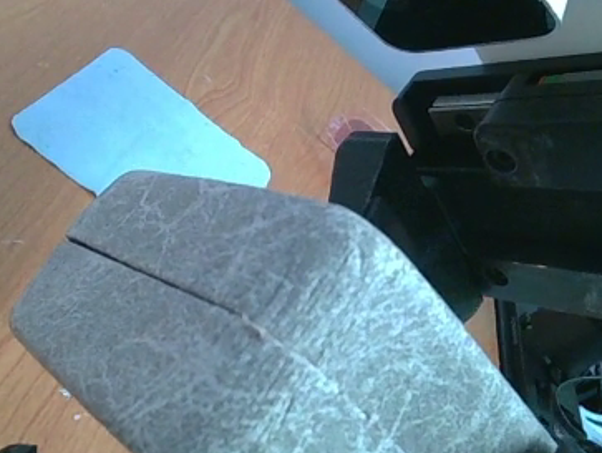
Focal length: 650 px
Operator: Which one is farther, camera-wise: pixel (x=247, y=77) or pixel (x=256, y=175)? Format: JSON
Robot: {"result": "pixel (x=247, y=77)"}
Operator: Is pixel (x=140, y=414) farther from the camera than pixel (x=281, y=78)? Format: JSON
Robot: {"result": false}
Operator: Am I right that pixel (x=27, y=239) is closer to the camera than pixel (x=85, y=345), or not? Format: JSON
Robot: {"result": false}
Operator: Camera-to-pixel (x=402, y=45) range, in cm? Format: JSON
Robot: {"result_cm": 14.5}
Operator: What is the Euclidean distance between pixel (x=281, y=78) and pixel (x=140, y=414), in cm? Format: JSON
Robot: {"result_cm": 52.9}
